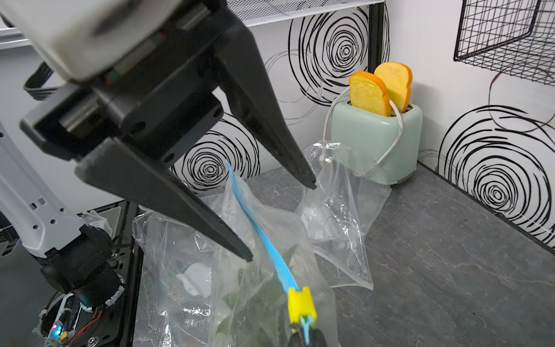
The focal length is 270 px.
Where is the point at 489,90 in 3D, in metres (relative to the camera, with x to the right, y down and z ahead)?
(0.424, -0.153, 0.500)

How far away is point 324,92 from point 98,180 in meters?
0.764

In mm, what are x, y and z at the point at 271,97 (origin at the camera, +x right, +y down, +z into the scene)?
(-2, -34, 135)

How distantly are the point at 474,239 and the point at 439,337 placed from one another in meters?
0.212

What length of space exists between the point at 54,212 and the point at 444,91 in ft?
2.519

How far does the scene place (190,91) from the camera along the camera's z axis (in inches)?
5.57

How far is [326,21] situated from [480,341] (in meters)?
0.731

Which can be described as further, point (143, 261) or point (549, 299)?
point (143, 261)

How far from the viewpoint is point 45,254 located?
16.11 inches

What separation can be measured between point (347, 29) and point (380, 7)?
98 mm

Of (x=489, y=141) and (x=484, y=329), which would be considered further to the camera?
(x=489, y=141)

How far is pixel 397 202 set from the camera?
0.585 meters

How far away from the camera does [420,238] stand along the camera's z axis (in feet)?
1.619

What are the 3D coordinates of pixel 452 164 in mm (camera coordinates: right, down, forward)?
(438, -20, 627)

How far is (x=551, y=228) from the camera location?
44.0 centimetres

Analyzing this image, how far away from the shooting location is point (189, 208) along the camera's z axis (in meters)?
0.126

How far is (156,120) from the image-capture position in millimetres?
136

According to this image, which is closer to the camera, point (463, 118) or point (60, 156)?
point (60, 156)

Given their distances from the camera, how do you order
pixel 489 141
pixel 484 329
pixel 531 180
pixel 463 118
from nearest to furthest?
pixel 484 329 < pixel 531 180 < pixel 489 141 < pixel 463 118

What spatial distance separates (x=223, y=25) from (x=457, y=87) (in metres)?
0.618

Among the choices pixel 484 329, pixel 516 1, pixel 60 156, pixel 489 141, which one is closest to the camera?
pixel 60 156

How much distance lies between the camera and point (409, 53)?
0.675 m

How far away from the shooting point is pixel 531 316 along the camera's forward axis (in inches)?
13.53
